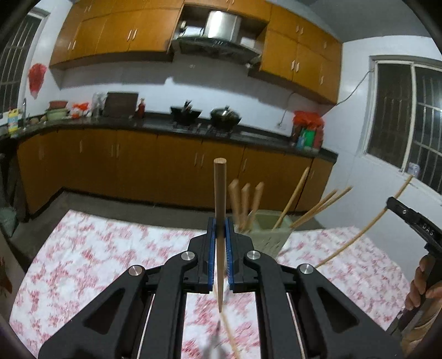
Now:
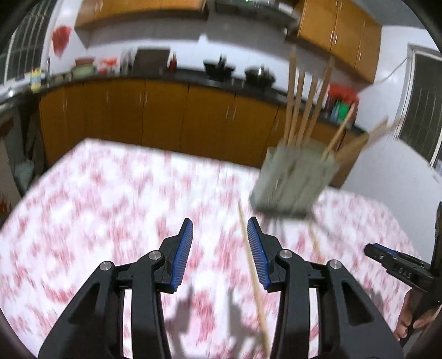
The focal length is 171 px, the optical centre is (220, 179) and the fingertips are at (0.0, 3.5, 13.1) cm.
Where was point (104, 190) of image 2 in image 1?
[98, 268]
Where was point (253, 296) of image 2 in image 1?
[228, 340]
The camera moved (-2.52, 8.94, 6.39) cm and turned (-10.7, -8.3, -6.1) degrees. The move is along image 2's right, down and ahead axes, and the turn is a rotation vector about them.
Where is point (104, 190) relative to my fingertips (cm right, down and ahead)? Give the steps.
Match in image 1: (98, 268)
Lens distortion: too large to triangulate
Estimated depth ~ 26.5 cm
Right of the camera ~ -21.6 cm
Down from the camera ~ 2.1 cm
From the fingertips = (right, down, depth) - fingertips = (-21.6, 2.1, 26.5) - (0.0, 3.5, 13.1) = (-21.6, -1.4, 13.4) cm
Would the fingertips close on that exact spot? no
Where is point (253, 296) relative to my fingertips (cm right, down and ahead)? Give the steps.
Match in image 1: (228, 340)
Lens distortion: too large to triangulate
Estimated depth ~ 18.2 cm
Right of the camera ~ 4.4 cm
Down from the camera ~ 15.3 cm
From the fingertips = (right, down, depth) - fingertips = (4.4, 15.3, 18.2) - (0.0, 3.5, 13.1) = (4.4, 11.8, 5.1) cm
Would the fingertips close on that exact spot? no
